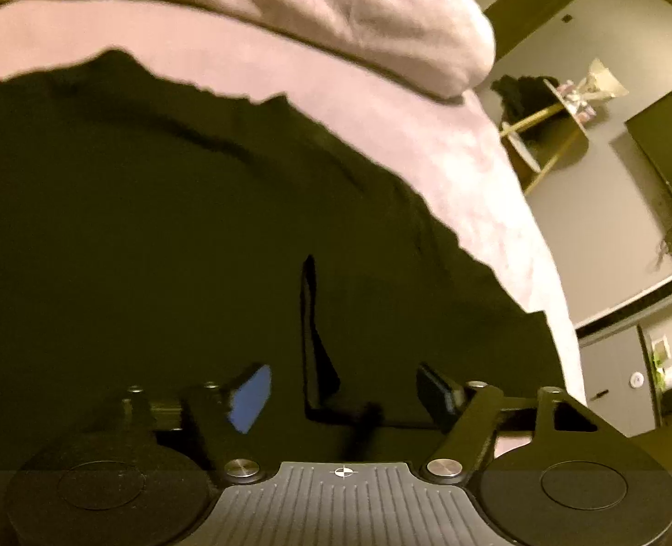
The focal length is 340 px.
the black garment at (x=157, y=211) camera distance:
161 mm.
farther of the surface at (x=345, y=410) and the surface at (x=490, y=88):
The surface at (x=490, y=88).
